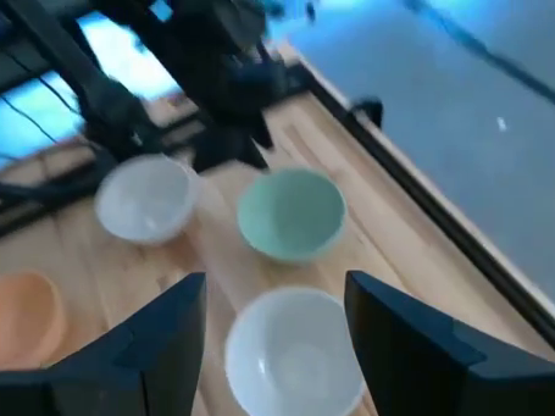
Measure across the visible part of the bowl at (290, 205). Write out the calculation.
Physical size: about 15.1 cm
Edges: (238, 215), (345, 215)
Size in pixels = 345 - 238 = 107 px
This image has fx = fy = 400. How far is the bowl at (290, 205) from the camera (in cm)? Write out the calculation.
Depth = focal length * physical size / size in pixels = 400 * 15.1 / 107 = 56.4 cm
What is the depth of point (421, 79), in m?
1.994
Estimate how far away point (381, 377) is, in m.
0.085
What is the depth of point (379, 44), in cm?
220.7
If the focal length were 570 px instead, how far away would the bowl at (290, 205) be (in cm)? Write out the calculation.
Depth = focal length * physical size / size in pixels = 570 * 15.1 / 107 = 80.4 cm
